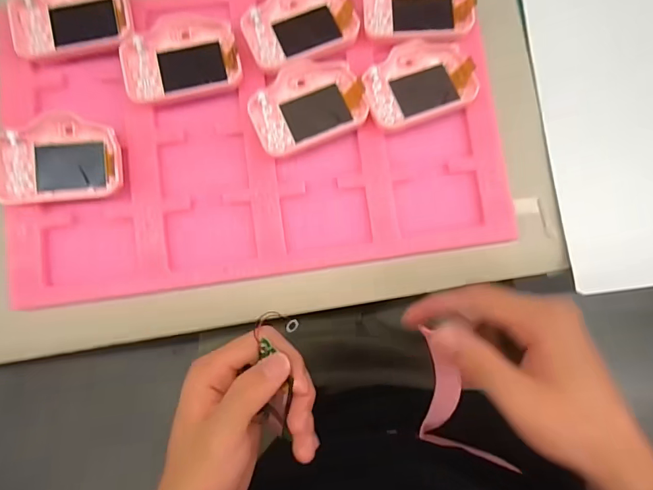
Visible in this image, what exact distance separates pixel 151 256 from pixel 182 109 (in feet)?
0.37

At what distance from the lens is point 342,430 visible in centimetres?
41.1

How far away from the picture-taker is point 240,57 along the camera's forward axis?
31.9 centimetres

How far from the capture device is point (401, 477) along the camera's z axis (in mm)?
392

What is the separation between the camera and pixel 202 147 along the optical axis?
0.33 meters

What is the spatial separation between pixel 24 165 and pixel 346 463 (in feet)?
1.17

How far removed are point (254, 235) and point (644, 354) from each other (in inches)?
50.22

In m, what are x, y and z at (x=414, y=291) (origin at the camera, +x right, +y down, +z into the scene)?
(0.067, 0.034, 0.323)

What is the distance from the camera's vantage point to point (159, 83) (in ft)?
1.08

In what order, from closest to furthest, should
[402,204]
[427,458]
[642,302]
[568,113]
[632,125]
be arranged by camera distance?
1. [402,204]
2. [427,458]
3. [632,125]
4. [568,113]
5. [642,302]

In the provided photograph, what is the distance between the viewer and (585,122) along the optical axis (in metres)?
0.64

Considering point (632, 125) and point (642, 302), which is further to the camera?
point (642, 302)

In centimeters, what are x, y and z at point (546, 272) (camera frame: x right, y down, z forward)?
(17.2, 2.1, 32.3)

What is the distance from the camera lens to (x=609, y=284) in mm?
691

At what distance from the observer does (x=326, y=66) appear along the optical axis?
318 mm

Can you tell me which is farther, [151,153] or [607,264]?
[607,264]

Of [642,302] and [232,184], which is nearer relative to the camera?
[232,184]

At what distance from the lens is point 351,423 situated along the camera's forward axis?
0.41 metres

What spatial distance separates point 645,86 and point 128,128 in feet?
2.11

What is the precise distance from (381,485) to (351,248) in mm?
223

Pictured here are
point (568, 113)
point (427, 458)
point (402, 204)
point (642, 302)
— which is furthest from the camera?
point (642, 302)

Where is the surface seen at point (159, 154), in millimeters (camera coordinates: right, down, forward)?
(-125, -69, 333)

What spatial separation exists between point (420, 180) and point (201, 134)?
0.562 feet
